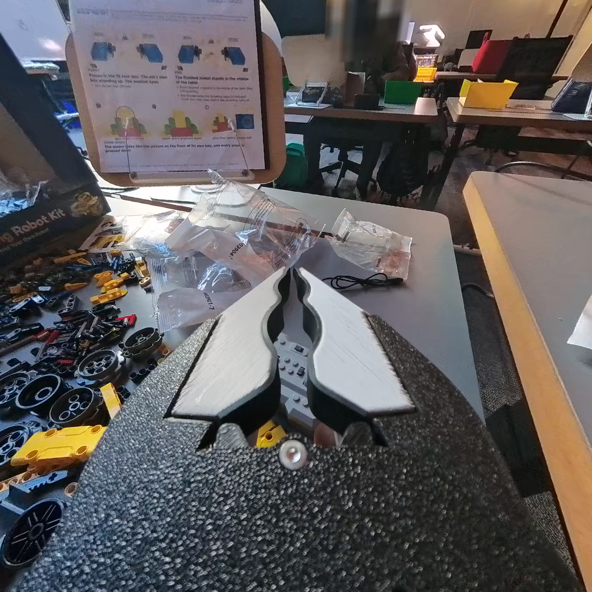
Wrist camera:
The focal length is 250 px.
**closer one? point (179, 289) / point (533, 291)**
Point (533, 291).

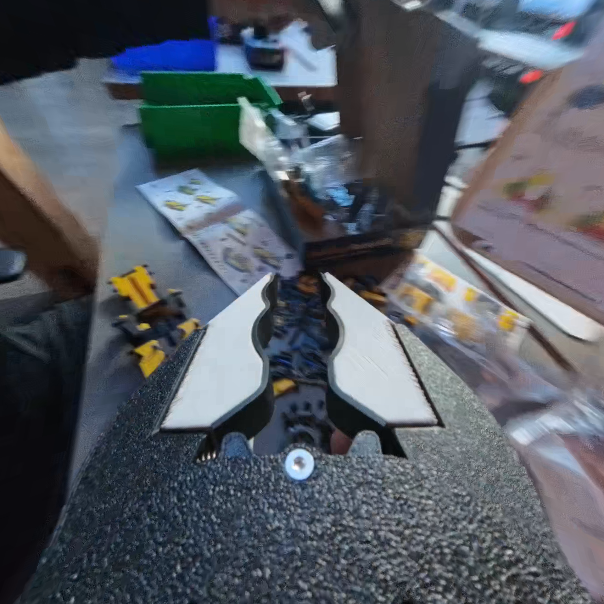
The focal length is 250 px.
**closer one? point (515, 73) / point (435, 546)**
Point (435, 546).

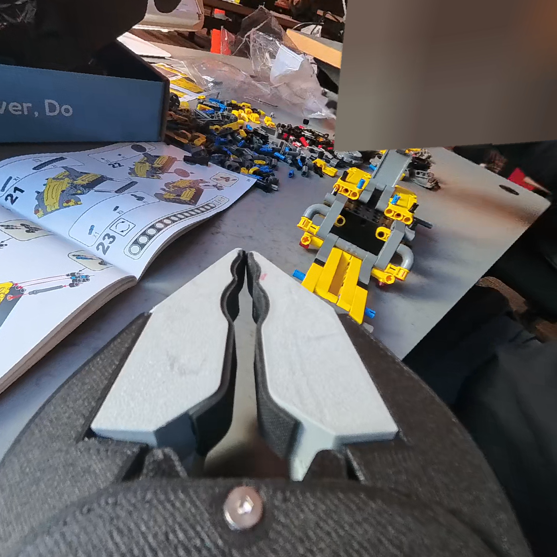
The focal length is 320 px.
**closer one? point (285, 332) / point (421, 449)**
Point (421, 449).

